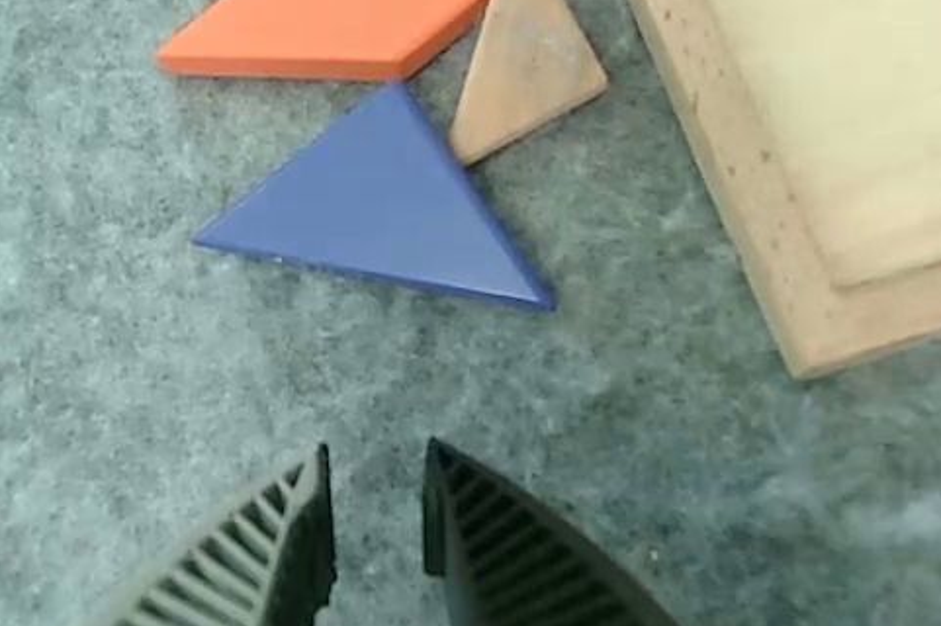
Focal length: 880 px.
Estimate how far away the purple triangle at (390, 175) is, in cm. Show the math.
Real size ≈ 3.3 cm
Endpoints: (373, 278), (406, 89)
Size in pixels = √((406 - 373)² + (278 - 89)²) = 192 px
Depth = focal length · real size / size in pixels = 880 · 3.3 / 192 = 15.1 cm
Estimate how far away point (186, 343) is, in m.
0.166
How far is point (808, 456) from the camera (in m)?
0.144
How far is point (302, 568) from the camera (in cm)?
10.9
